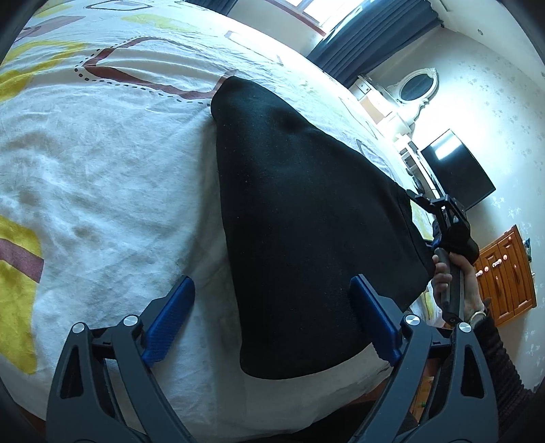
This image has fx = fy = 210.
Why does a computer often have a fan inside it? A fan moves air through the computer to carry heat away from parts like the processor.
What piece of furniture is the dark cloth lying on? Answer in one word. Bed
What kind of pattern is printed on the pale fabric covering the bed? It has yellow and brownish-purple shapes and stripes, along with dotted lines.
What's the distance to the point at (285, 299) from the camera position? 8.6 cm.
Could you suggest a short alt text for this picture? Grippers handling dark cloth on a bed
